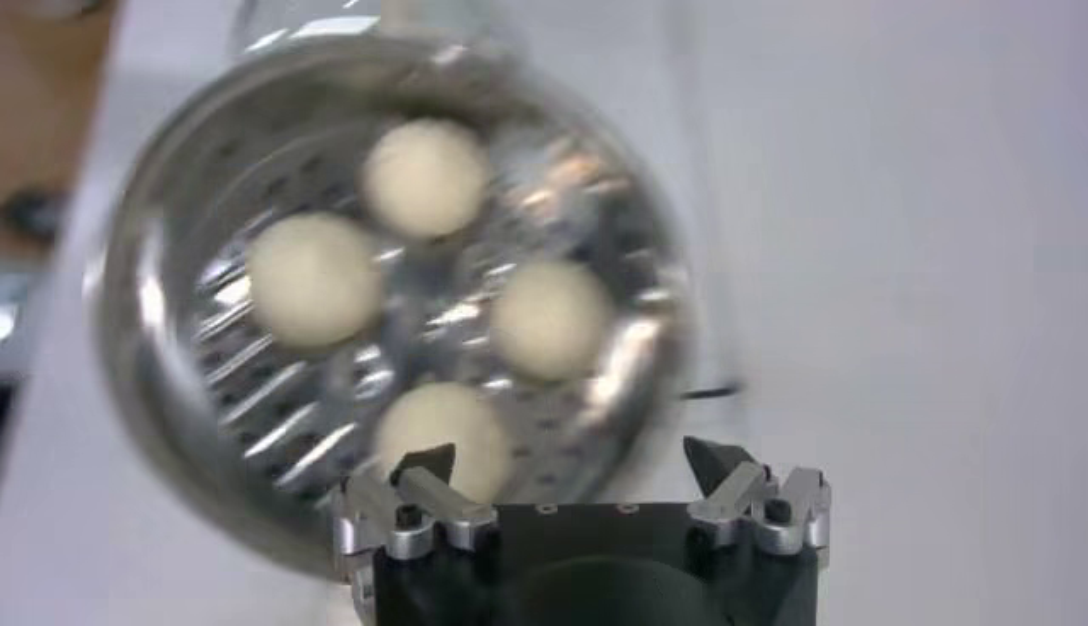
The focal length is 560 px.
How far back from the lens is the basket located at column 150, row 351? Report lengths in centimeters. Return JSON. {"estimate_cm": 27.4}
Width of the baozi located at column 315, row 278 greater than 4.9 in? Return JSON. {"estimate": false}
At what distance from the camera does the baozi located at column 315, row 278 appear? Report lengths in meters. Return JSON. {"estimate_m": 0.294}
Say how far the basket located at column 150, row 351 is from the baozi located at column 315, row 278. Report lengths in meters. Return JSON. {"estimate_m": 0.085}
